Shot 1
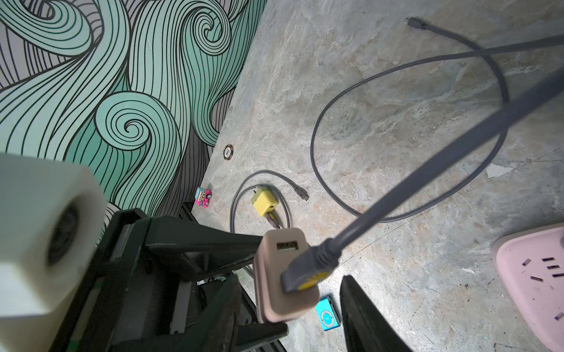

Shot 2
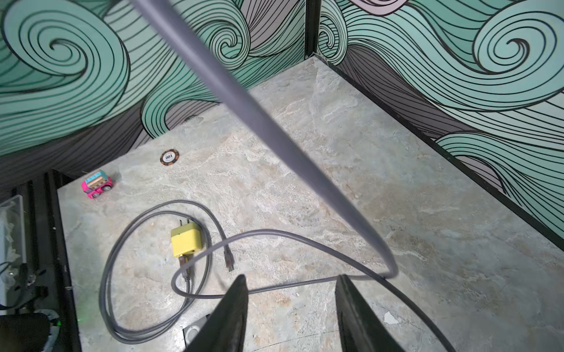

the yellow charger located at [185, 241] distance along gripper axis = 19 centimeters
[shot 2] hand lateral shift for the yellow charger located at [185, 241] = left: 17 centimeters
